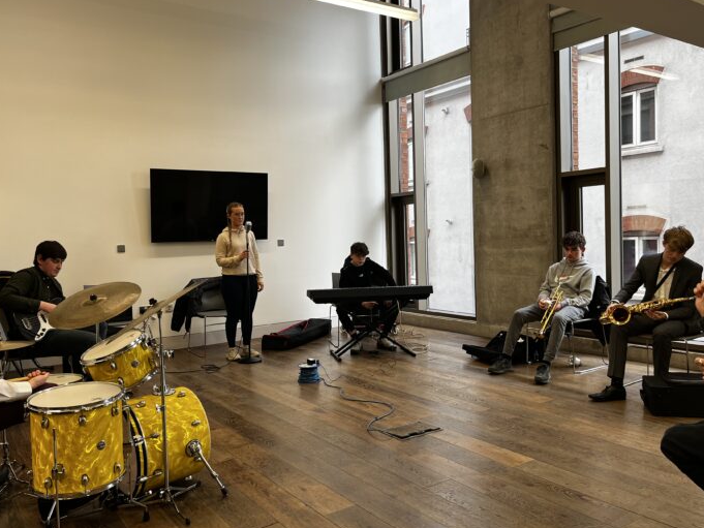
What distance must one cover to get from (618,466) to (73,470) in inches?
106

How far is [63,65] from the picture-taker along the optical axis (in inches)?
247

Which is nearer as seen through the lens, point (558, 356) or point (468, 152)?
point (558, 356)

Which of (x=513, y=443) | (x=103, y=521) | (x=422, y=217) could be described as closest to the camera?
(x=103, y=521)

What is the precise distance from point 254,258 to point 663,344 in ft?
12.5

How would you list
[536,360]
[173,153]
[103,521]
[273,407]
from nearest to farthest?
[103,521] → [273,407] → [536,360] → [173,153]

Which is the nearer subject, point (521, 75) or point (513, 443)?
point (513, 443)

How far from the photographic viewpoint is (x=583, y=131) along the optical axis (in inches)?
247

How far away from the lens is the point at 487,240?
23.4 feet

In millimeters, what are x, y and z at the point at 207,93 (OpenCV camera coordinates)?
(-1747, -2058, 7165)

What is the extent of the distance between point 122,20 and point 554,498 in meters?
6.41

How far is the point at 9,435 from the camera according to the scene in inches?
157

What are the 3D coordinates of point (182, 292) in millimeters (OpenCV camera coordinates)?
(-803, 137, 2828)

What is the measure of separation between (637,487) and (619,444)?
63 cm

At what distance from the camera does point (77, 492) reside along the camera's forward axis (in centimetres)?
244

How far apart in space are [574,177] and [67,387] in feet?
17.5

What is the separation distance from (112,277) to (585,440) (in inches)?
199

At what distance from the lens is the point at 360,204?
28.1 feet

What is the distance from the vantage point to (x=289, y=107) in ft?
25.7

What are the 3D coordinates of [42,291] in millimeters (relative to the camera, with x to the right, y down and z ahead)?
(-2285, 206, 4394)

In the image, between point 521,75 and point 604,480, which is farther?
point 521,75

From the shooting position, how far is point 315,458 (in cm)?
345

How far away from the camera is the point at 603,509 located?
2749 millimetres
